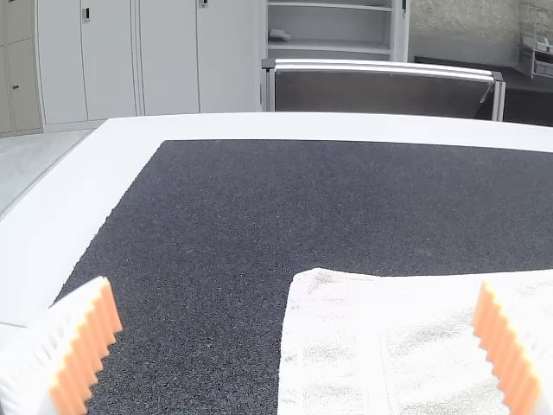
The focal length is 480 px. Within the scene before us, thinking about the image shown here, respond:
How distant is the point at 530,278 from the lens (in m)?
0.475

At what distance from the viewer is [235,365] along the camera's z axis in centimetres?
36.7

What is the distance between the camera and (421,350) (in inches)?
15.10

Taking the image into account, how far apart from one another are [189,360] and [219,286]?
4.26 inches

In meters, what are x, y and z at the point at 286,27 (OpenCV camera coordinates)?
(-0.119, -1.497, 3.526)

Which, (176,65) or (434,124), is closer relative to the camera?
(434,124)

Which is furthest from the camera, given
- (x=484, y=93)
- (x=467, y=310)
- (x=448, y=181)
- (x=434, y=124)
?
(x=484, y=93)

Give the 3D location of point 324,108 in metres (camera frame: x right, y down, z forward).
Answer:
(0.072, -0.336, 1.466)

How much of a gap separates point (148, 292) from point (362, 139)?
0.570m

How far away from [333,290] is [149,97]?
342.2cm

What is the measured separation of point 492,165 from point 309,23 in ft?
10.157

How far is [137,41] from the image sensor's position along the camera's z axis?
327.0cm

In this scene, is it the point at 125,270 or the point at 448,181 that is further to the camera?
the point at 448,181

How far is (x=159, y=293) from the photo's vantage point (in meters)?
0.448

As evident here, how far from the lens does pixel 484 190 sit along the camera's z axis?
691 millimetres

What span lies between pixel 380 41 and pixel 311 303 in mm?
3539

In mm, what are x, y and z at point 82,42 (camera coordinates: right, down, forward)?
(-1777, -1403, 3237)

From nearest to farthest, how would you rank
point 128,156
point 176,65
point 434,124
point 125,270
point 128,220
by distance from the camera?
point 125,270 < point 128,220 < point 128,156 < point 434,124 < point 176,65

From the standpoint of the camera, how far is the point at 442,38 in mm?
3710

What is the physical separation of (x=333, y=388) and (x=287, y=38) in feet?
11.596

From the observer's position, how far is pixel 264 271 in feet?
1.605

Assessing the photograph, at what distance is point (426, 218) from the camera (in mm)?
605

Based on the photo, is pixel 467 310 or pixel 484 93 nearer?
pixel 467 310
